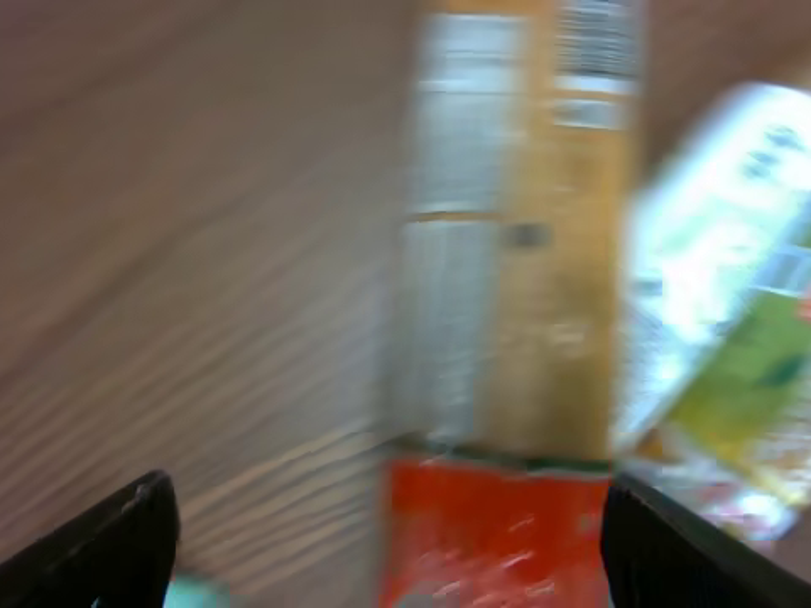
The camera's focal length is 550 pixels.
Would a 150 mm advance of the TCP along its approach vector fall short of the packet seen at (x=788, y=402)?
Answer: no
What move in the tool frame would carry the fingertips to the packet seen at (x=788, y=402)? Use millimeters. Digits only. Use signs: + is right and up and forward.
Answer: (+146, -45, +94)
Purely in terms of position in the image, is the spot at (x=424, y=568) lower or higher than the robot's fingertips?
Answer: lower
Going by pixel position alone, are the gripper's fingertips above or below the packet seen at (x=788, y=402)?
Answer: below
